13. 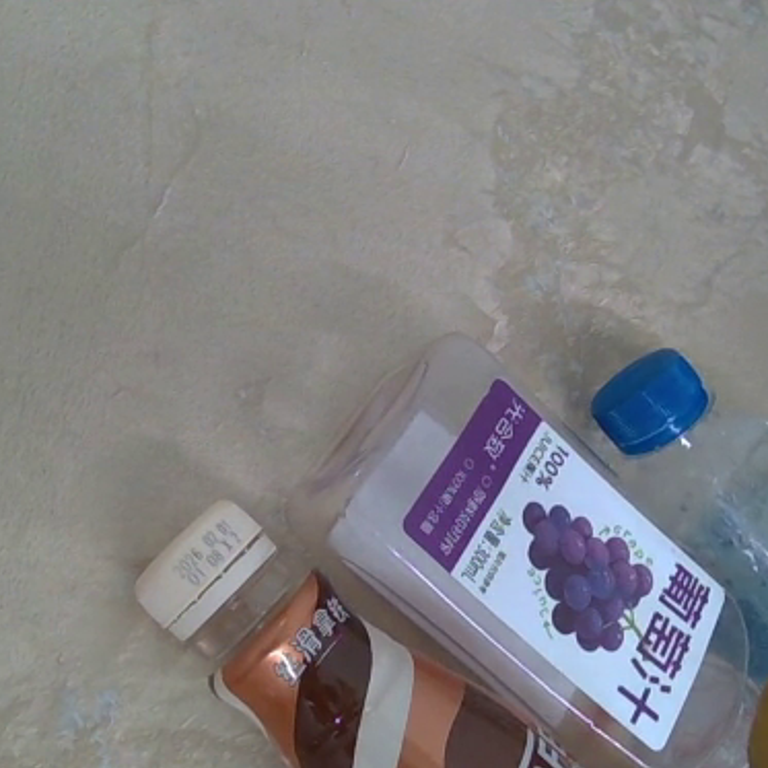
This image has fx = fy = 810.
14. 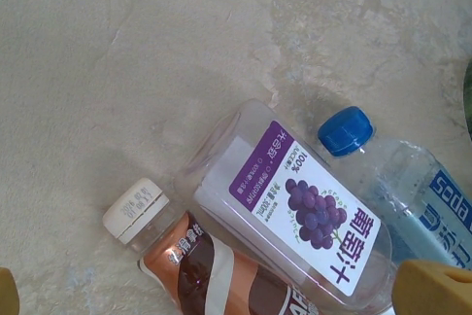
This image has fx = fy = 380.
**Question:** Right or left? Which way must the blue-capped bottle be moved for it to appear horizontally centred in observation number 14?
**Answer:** left

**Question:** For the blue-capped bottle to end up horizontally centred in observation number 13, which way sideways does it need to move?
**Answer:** left

